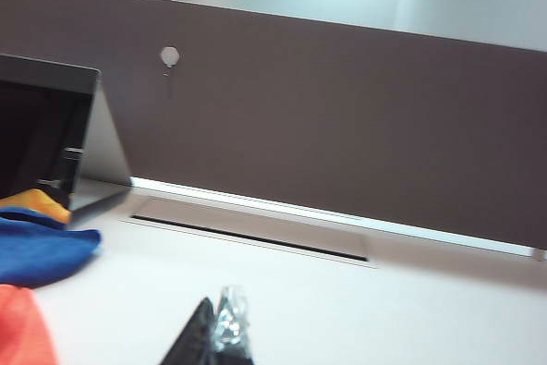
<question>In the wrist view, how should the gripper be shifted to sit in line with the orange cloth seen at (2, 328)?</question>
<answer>Left 0.207 m and down 0.235 m.</answer>
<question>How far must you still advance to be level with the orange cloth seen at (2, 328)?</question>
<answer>0.151 m.</answer>
